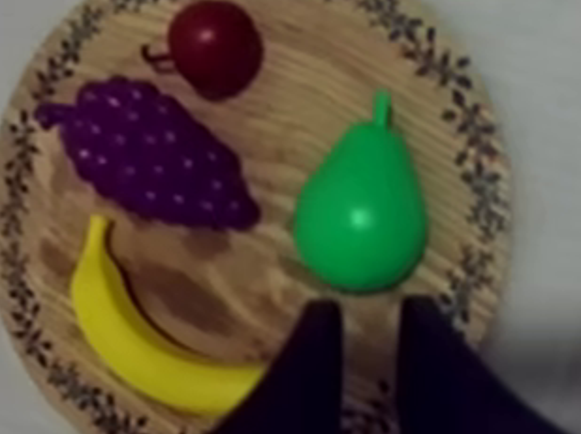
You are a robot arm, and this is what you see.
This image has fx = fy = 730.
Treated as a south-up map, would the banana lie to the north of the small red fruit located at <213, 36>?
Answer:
yes
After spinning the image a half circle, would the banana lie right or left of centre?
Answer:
right
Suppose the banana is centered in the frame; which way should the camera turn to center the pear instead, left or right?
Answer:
right
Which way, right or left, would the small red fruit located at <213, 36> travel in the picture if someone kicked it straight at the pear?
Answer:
right
